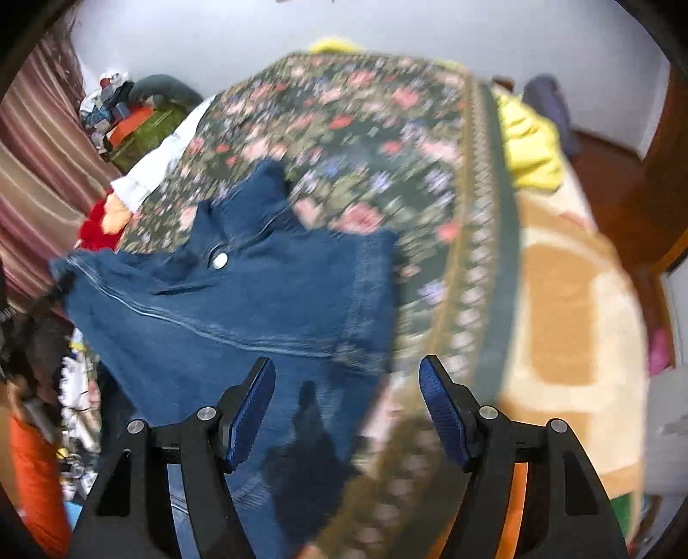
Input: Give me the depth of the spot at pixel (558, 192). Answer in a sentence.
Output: The spot at pixel (558, 192) lies at roughly 10.9 in from the camera.
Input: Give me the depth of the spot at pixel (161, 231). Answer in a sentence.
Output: The spot at pixel (161, 231) lies at roughly 15.9 in from the camera.
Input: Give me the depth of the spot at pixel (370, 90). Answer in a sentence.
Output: The spot at pixel (370, 90) lies at roughly 14.0 in from the camera.
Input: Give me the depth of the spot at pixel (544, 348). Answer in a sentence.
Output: The spot at pixel (544, 348) lies at roughly 6.0 in from the camera.
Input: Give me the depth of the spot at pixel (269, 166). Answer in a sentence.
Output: The spot at pixel (269, 166) lies at roughly 10.7 in from the camera.
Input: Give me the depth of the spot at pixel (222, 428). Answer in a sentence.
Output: The spot at pixel (222, 428) lies at roughly 2.6 in from the camera.
